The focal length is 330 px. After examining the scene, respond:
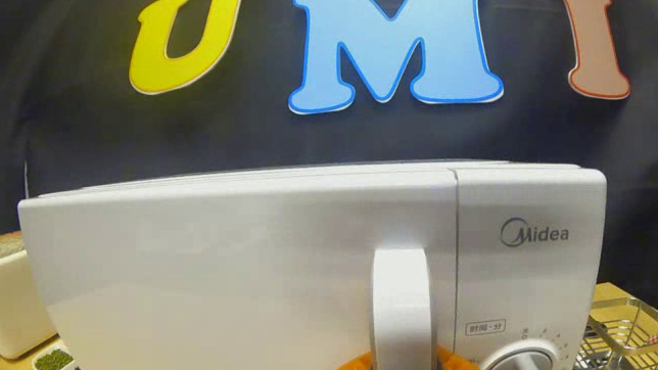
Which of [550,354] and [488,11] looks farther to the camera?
[488,11]

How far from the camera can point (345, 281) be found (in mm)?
126

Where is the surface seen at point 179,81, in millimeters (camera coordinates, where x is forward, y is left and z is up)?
(561, 291, 225)

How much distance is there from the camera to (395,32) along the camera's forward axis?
468 mm

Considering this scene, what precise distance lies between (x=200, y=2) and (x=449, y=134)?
593mm

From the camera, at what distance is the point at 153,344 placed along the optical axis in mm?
153

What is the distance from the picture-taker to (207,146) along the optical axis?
54.8 centimetres

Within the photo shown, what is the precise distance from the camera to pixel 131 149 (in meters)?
0.587

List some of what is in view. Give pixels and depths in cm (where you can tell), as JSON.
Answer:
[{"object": "round dial", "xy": [522, 368], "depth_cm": 10.4}, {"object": "white microwave", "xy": [234, 288], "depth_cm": 13.6}, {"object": "wire basket", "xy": [617, 355]}]

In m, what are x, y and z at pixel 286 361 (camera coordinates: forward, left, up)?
(0.135, 0.024, -0.091)

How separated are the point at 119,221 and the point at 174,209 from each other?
42 millimetres

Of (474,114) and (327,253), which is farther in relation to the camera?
(474,114)

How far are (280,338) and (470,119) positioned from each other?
1.418ft

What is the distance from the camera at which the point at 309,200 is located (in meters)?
0.127

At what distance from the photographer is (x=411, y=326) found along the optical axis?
9.5 cm

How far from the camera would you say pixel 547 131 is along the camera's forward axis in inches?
16.76

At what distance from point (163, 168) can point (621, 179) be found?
80.2 centimetres
